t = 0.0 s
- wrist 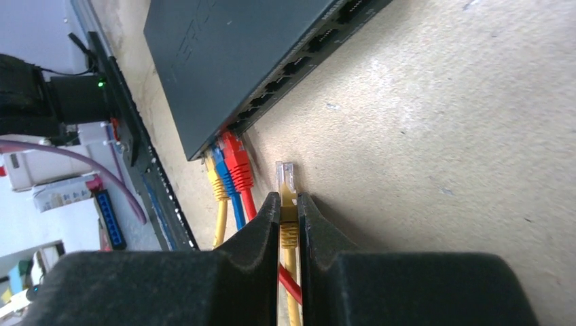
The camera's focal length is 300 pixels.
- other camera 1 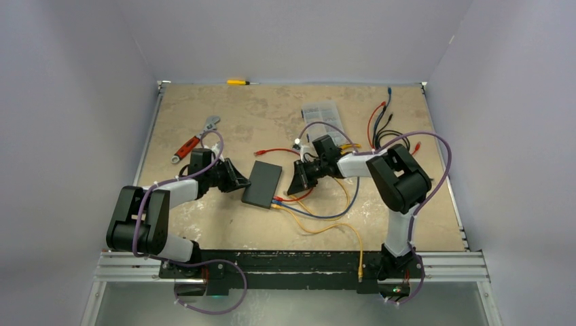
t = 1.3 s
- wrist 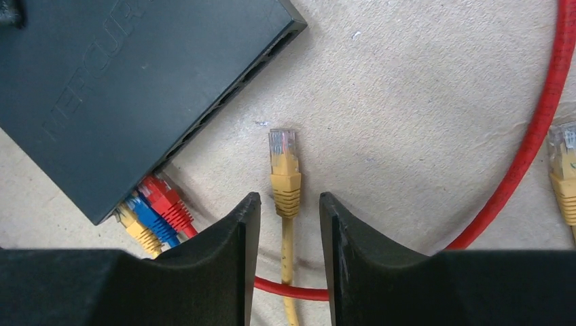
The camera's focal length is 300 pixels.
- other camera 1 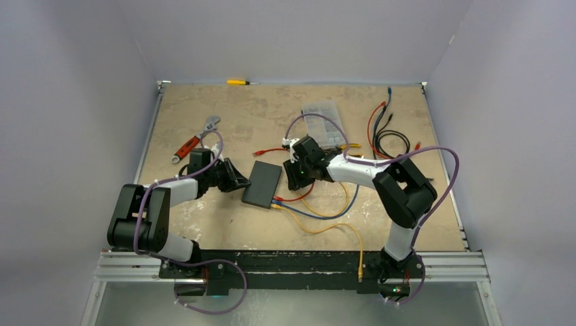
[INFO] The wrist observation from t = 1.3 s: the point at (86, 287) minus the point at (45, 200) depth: -18.2 centimeters.
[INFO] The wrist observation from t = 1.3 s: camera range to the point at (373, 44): 12.1 centimeters.
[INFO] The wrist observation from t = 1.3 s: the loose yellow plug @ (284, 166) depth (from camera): 14.0 centimeters.
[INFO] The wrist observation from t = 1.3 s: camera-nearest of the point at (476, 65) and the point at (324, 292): The point at (476, 65).
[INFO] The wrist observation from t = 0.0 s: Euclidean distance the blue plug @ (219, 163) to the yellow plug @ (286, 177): 5.2 centimeters.
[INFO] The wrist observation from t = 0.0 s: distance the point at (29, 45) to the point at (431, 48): 78.3 centimeters.
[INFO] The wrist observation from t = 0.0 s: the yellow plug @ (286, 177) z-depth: 15.1 centimeters.
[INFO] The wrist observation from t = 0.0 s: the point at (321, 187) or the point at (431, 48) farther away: The point at (321, 187).
